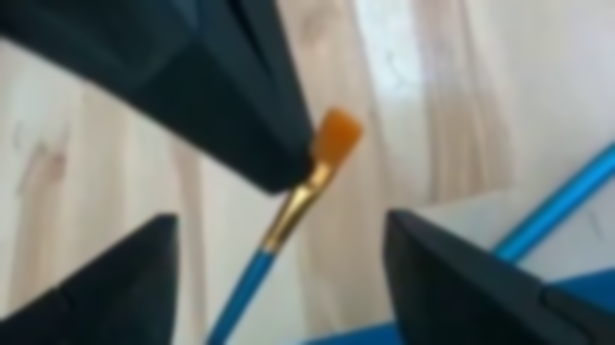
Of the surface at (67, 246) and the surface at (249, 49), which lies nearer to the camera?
The surface at (249, 49)
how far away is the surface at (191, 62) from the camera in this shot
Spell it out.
Ten centimetres
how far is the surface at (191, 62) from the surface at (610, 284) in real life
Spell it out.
Ten centimetres
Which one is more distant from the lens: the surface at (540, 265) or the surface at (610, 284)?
The surface at (540, 265)
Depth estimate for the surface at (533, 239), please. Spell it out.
Twenty centimetres
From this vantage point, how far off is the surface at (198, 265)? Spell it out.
Twenty-five centimetres
